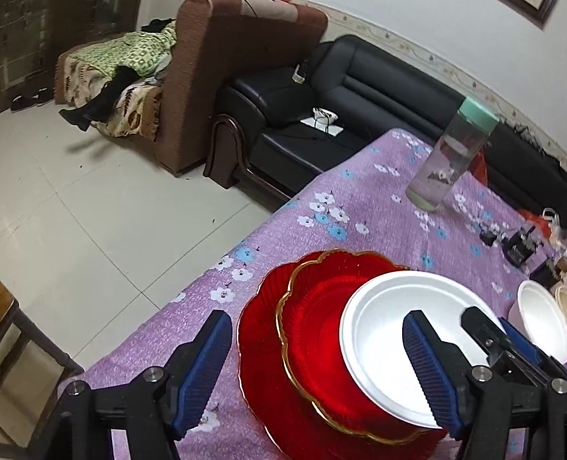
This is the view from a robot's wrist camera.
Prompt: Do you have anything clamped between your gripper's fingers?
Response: No, the fingers are spread apart with nothing clamped between them, though one overlaps the white dish in view.

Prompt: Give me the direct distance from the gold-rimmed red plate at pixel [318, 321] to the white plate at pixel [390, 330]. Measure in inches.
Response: 2.1

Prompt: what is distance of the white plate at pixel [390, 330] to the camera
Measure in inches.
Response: 7.3

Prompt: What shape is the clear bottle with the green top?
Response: It is a tall, narrow cylinder.

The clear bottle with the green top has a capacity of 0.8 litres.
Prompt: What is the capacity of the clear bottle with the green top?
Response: 0.8 litres

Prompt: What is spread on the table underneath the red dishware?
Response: A purple tablecloth with a flower pattern is under the red dishware.

